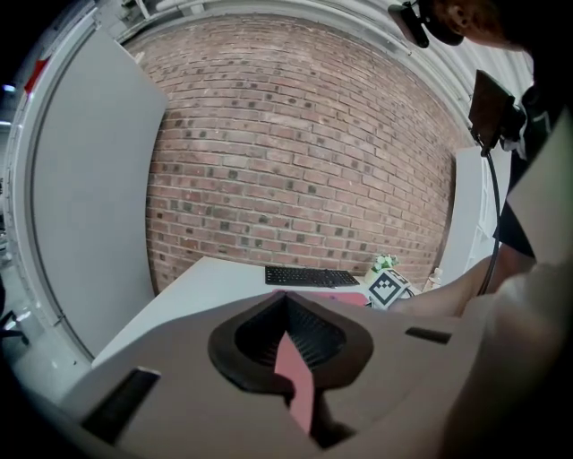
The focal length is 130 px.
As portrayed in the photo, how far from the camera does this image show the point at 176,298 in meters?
0.31

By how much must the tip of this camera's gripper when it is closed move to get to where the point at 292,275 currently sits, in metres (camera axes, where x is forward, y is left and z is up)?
(0.451, -0.033, -0.154)

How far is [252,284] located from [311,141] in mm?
661

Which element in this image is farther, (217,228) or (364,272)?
(364,272)

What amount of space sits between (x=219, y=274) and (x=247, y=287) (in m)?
0.13

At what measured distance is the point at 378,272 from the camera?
547 mm

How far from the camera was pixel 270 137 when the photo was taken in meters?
0.53

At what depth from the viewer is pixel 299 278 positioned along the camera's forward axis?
1.797 ft

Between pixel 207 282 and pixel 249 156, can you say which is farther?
pixel 249 156

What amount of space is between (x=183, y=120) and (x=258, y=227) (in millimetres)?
658

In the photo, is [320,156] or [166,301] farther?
[320,156]

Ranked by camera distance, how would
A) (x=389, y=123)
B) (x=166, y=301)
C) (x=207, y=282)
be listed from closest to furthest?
(x=166, y=301) < (x=207, y=282) < (x=389, y=123)

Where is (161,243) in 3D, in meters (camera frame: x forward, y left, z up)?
(0.568, 0.642, -0.083)

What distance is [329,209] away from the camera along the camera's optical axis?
0.62 meters

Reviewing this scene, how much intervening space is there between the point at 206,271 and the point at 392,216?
100.6 cm

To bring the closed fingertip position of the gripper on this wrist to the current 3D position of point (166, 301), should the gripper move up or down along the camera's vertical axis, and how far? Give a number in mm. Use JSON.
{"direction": "down", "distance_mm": 157}

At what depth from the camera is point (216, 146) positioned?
0.51 meters

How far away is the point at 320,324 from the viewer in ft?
0.22

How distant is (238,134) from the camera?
51.1 centimetres

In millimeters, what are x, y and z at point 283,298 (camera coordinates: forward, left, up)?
(99, 0, -56)

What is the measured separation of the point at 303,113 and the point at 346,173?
1.159ft

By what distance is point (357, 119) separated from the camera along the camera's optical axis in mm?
538

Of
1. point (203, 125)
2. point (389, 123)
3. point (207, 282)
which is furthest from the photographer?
point (389, 123)

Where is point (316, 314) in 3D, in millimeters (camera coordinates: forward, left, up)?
(70, -20, -51)

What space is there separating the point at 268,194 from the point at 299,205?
0.15 meters

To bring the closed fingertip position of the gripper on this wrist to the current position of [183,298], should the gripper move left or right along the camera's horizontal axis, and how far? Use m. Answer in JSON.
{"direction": "left", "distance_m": 0.303}

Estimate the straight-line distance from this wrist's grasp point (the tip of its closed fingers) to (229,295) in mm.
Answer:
373
